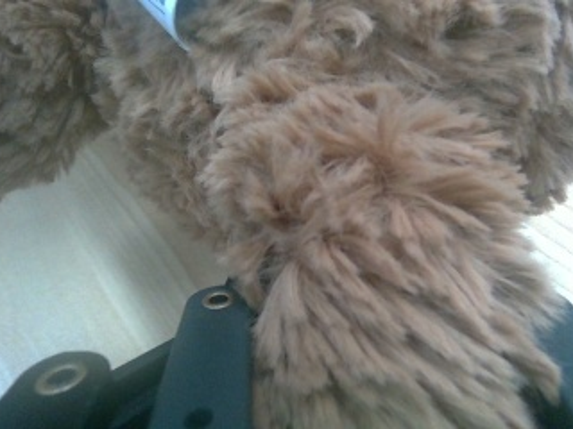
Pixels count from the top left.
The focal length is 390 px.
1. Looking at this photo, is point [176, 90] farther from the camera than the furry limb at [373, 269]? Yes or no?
Yes.
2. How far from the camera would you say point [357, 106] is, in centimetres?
About 7.2 cm.
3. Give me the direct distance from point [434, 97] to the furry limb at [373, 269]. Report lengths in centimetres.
About 3.6 cm.
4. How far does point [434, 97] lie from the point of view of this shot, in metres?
About 0.072 m.
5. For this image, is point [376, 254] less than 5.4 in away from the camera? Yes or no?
Yes.
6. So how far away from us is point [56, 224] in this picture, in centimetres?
About 17.4 cm.
